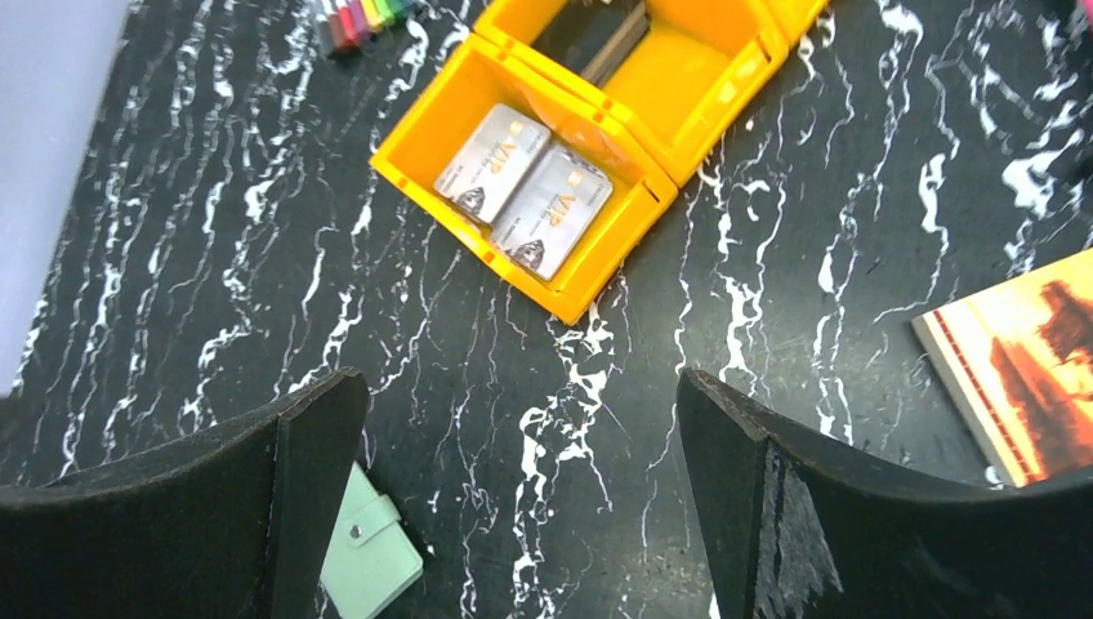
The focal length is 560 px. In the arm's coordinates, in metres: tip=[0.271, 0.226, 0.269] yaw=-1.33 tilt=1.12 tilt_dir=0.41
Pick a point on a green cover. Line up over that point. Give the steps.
Green cover: pixel (374, 560)
Spot straight below the gripper: (653, 416)
Gap right in the image ≈ -0.205 m
Gap up in the image ≈ -0.101 m
Image right, in the arm's axes = (cos(yaw), sin(yaw)) = (cos(-1.33), sin(-1.33)) = (0.238, -0.971)
Image up, in the arm's axes = (-sin(yaw), cos(yaw)) = (0.971, 0.238)
Move = gap right · image right + gap up · image up = -0.205 · (0.238, -0.971) + (-0.101) · (0.971, 0.238) = (-0.147, 0.175) m
Target = tip + move = (0.271, 0.226) + (-0.147, 0.175) = (0.124, 0.401) m
Length of the move = √((-0.147)² + 0.175²) = 0.229 m
Lined up before the move (within 0.02 m)? 0.229 ≥ 0.02, so no
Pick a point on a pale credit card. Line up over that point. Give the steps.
Pale credit card: pixel (511, 138)
Spot straight below the gripper: (653, 416)
Gap right in the image ≈ -0.094 m
Gap up in the image ≈ 0.212 m
Image right, in the arm's axes = (cos(yaw), sin(yaw)) = (cos(-1.33), sin(-1.33)) = (0.238, -0.971)
Image up, in the arm's axes = (-sin(yaw), cos(yaw)) = (0.971, 0.238)
Move = gap right · image right + gap up · image up = -0.094 · (0.238, -0.971) + 0.212 · (0.971, 0.238) = (0.183, 0.142) m
Target = tip + move = (0.271, 0.226) + (0.183, 0.142) = (0.454, 0.368) m
Length of the move = √(0.183² + 0.142²) = 0.232 m
Lined up before the move (within 0.02 m)? 0.232 ≥ 0.02, so no
